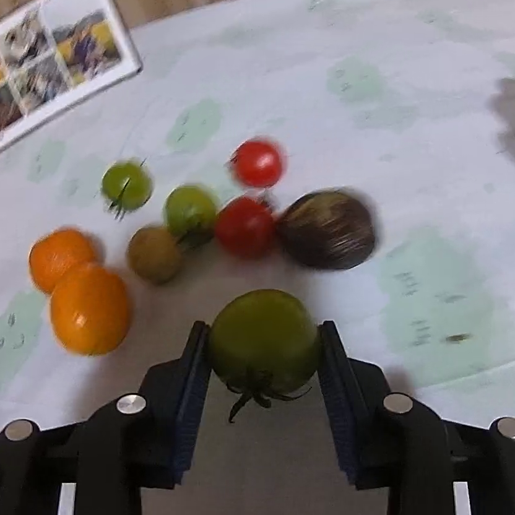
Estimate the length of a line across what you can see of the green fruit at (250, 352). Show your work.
Physical size ≈ 3.4 cm
Endpoints: (211, 366), (317, 329)
Size in the image = √((317 - 211)² + (366 - 329)²) = 112 px
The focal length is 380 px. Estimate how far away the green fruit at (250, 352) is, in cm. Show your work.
Depth = focal length × physical size / size in the image = 380 × 3.4 / 112 = 11.5 cm
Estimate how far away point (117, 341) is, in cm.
15.2
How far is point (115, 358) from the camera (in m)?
0.157
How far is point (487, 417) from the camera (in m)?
0.102
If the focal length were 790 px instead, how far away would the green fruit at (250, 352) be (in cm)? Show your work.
Depth = focal length × physical size / size in the image = 790 × 3.4 / 112 = 24.0 cm
